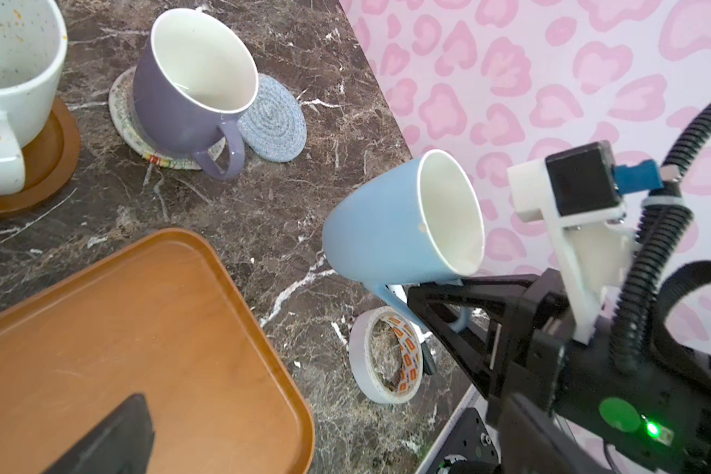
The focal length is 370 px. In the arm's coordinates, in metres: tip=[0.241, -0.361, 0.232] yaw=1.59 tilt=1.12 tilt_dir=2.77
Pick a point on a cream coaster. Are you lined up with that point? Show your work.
Cream coaster: pixel (121, 112)
Where the gripper would land, going straight down: (114, 427)
Error right in the image ≈ -0.053 m
Error up in the image ≈ 0.221 m
Image right, in the arm's axes = (cos(yaw), sin(yaw)) = (cos(1.59), sin(1.59)) = (-0.019, 1.000)
Image up, in the arm's axes = (-sin(yaw), cos(yaw)) = (-1.000, -0.019)
Move = error right × image right + error up × image up = -0.053 × (-0.019, 1.000) + 0.221 × (-1.000, -0.019) = (-0.220, -0.057) m
Goal = tip + move = (0.241, -0.361) + (-0.220, -0.057) = (0.021, -0.418) m
Distance to move = √((-0.220)² + (-0.057)²) = 0.227 m
Lined up (within 0.02 m)? 0.227 ≥ 0.02, so no
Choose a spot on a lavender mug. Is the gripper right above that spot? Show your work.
Lavender mug: pixel (175, 106)
Where the gripper would land, going straight down: (114, 427)
Error right in the image ≈ -0.024 m, after correcting for the viewing angle (in raw pixels, the point is right of the landing spot)
Error up in the image ≈ 0.190 m
Image right, in the arm's axes = (cos(yaw), sin(yaw)) = (cos(1.59), sin(1.59)) = (-0.019, 1.000)
Image up, in the arm's axes = (-sin(yaw), cos(yaw)) = (-1.000, -0.019)
Move = error right × image right + error up × image up = -0.024 × (-0.019, 1.000) + 0.190 × (-1.000, -0.019) = (-0.190, -0.028) m
Goal = tip + move = (0.241, -0.361) + (-0.190, -0.028) = (0.051, -0.389) m
Distance to move = √((-0.190)² + (-0.028)²) = 0.192 m
Lined up (within 0.02 m)? 0.192 ≥ 0.02, so no
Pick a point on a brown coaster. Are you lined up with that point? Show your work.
Brown coaster: pixel (50, 163)
Where the gripper would land, going straight down: (114, 427)
Error right in the image ≈ -0.084 m
Error up in the image ≈ 0.157 m
Image right, in the arm's axes = (cos(yaw), sin(yaw)) = (cos(1.59), sin(1.59)) = (-0.019, 1.000)
Image up, in the arm's axes = (-sin(yaw), cos(yaw)) = (-1.000, -0.019)
Move = error right × image right + error up × image up = -0.084 × (-0.019, 1.000) + 0.157 × (-1.000, -0.019) = (-0.155, -0.087) m
Goal = tip + move = (0.241, -0.361) + (-0.155, -0.087) = (0.086, -0.448) m
Distance to move = √((-0.155)² + (-0.087)²) = 0.178 m
Lined up (within 0.02 m)? 0.178 ≥ 0.02, so no
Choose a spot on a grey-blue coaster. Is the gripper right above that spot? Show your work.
Grey-blue coaster: pixel (273, 125)
Where the gripper would land, going straight down: (114, 427)
Error right in the image ≈ 0.094 m
Error up in the image ≈ 0.283 m
Image right, in the arm's axes = (cos(yaw), sin(yaw)) = (cos(1.59), sin(1.59)) = (-0.019, 1.000)
Image up, in the arm's axes = (-sin(yaw), cos(yaw)) = (-1.000, -0.019)
Move = error right × image right + error up × image up = 0.094 × (-0.019, 1.000) + 0.283 × (-1.000, -0.019) = (-0.285, 0.089) m
Goal = tip + move = (0.241, -0.361) + (-0.285, 0.089) = (-0.044, -0.272) m
Distance to move = √((-0.285)² + 0.089²) = 0.299 m
Lined up (within 0.02 m)? 0.299 ≥ 0.02, so no
